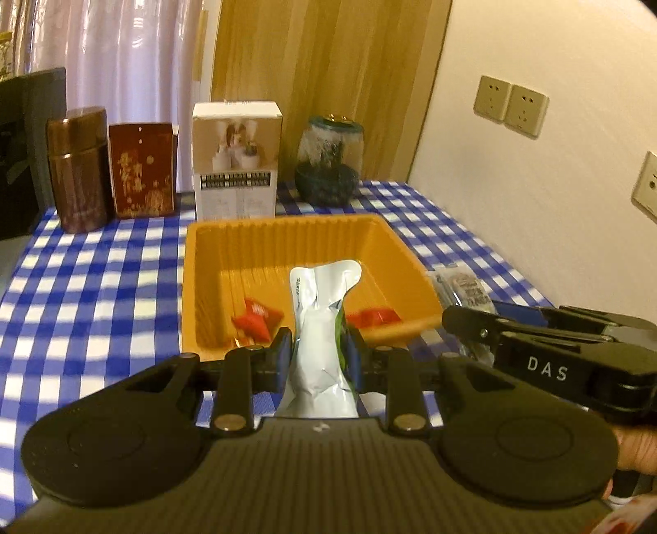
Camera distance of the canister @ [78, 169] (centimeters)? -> About 34.5cm
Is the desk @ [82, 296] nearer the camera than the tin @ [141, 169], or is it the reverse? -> The desk
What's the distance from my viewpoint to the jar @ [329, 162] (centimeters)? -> About 52.5cm
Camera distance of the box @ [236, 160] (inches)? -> About 17.1in
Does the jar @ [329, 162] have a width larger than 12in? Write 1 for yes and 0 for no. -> 0
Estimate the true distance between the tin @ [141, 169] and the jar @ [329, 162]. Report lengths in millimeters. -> About 320mm
